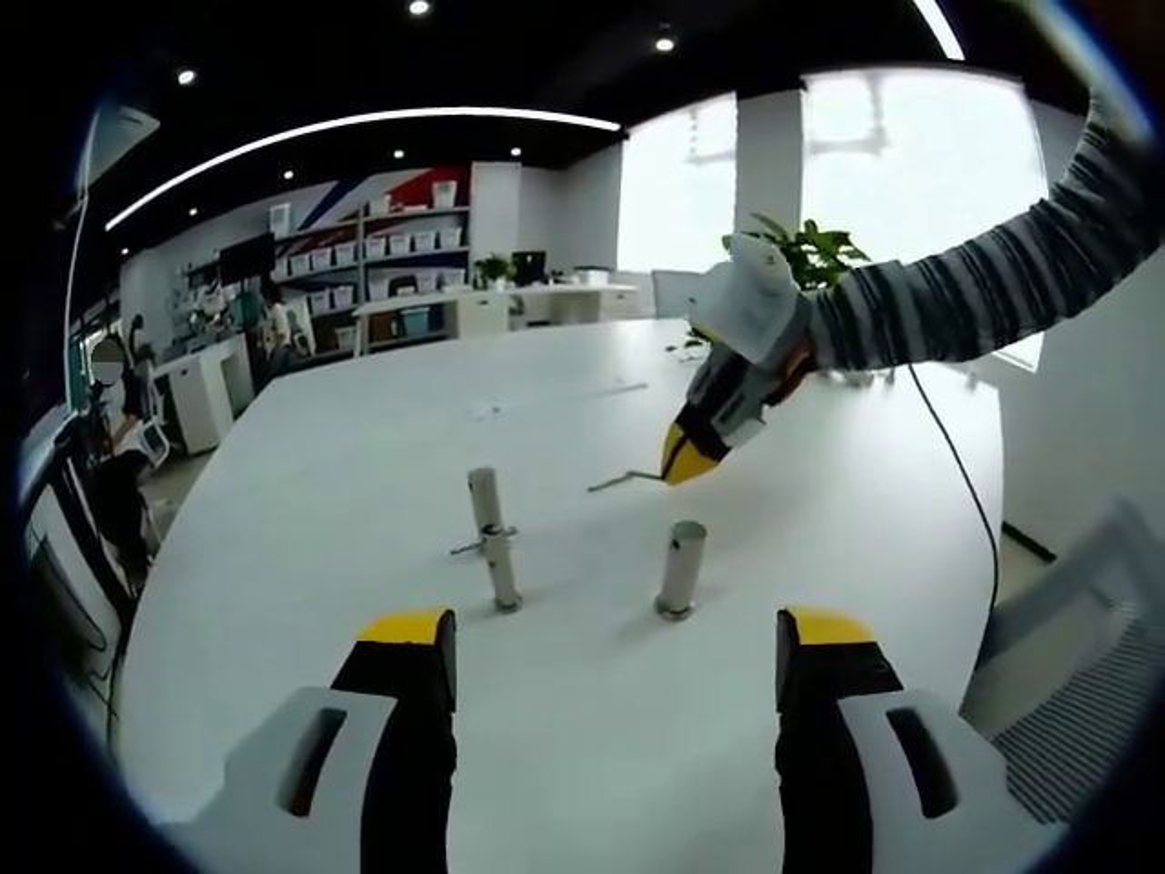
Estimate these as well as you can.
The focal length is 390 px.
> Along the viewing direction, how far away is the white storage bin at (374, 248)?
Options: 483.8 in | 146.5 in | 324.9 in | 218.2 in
146.5 in
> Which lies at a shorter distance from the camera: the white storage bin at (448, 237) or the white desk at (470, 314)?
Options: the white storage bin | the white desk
the white desk
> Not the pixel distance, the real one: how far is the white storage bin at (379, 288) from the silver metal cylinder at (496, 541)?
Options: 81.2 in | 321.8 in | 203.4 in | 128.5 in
203.4 in
